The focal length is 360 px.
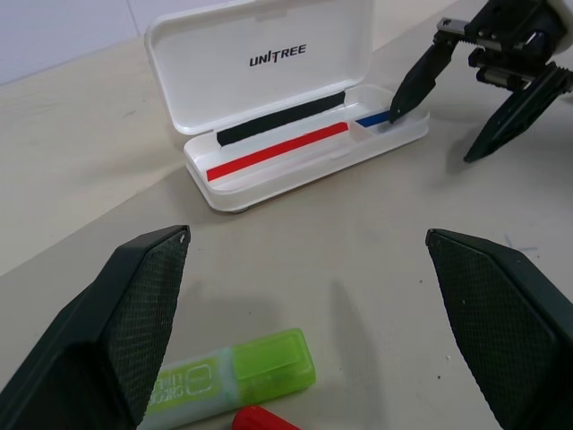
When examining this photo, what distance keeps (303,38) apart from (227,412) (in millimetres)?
274

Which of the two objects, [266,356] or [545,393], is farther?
[266,356]

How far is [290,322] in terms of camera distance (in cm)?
19.2

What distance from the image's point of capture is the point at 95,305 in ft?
0.201

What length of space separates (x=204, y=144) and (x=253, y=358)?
0.652 feet

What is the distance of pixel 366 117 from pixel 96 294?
12.11 inches

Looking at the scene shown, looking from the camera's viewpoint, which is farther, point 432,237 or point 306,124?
point 306,124

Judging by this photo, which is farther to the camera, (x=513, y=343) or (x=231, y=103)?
(x=231, y=103)

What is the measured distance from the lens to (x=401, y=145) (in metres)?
0.302

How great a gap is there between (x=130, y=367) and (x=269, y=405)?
11.6cm

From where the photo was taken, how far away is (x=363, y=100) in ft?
1.184

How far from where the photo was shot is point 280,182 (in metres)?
0.255

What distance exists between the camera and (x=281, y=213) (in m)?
0.253

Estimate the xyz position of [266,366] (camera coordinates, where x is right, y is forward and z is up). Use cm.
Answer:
(-0.9, 16.1, -6.9)

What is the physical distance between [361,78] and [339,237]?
189 millimetres

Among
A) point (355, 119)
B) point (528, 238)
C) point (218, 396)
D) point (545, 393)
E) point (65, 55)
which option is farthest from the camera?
point (65, 55)

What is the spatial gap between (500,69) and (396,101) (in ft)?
0.251

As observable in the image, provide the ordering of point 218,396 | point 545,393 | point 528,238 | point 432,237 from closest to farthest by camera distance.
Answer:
1. point 545,393
2. point 432,237
3. point 218,396
4. point 528,238

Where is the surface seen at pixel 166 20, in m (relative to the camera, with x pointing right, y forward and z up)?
(-0.079, 0.230, 0.130)

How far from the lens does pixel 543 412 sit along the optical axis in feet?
0.200

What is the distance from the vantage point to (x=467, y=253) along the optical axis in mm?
82

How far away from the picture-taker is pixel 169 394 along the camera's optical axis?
0.156m

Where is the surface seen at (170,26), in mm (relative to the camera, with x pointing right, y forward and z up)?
(-77, 234, 127)
